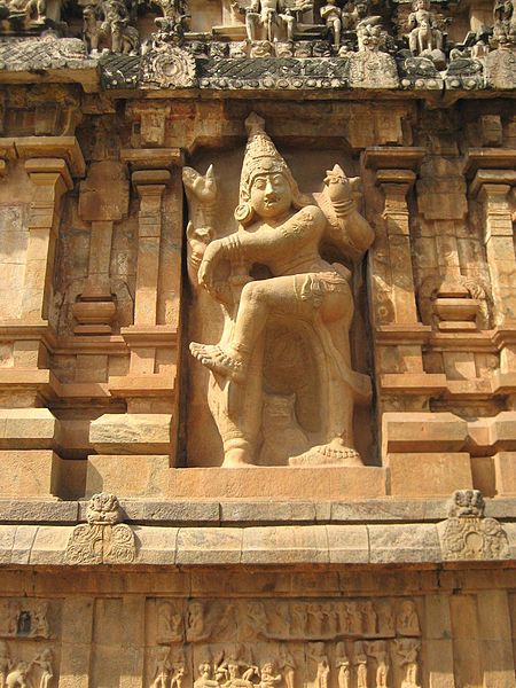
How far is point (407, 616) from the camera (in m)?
7.500
